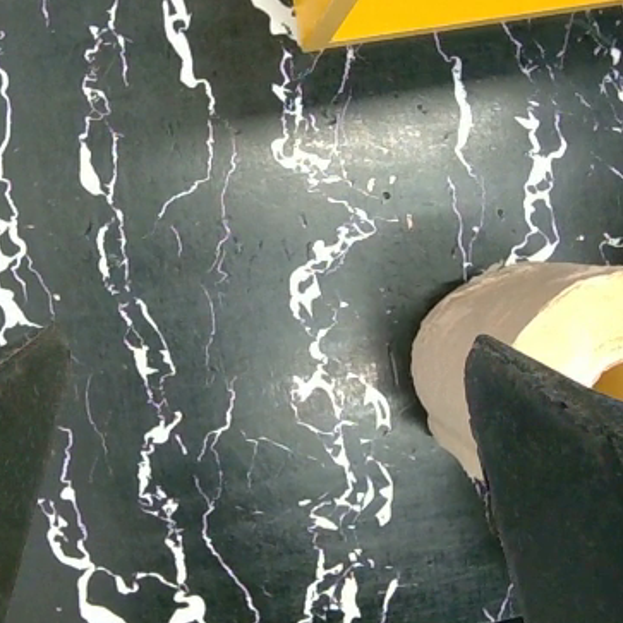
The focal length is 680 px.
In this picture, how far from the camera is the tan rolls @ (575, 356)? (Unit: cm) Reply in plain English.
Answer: I'd estimate 25.9 centimetres.
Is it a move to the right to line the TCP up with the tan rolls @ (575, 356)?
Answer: Yes.
